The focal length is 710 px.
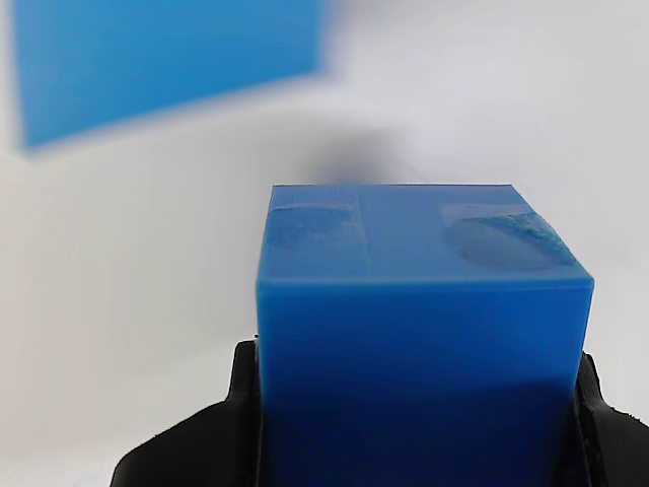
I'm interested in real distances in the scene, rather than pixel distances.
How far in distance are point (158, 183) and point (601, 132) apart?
15.5cm

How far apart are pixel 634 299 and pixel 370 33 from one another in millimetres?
161

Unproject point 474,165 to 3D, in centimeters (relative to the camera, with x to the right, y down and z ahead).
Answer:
(4.3, -2.6, 22.6)

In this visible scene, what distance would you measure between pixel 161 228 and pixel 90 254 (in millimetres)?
23

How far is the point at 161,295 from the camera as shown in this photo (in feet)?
0.683

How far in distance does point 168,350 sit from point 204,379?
0.055 ft

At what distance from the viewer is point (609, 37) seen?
22.2 centimetres

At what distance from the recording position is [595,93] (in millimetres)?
230

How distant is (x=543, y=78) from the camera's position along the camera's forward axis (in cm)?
22.1

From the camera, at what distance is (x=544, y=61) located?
0.219 metres

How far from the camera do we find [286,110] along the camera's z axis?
199 millimetres

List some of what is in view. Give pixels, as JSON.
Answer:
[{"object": "held cube", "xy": [420, 304]}]

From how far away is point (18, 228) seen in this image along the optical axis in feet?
0.606

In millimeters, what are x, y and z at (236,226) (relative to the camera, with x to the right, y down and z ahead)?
(-32, -6, 208)

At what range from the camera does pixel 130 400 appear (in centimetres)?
21.6
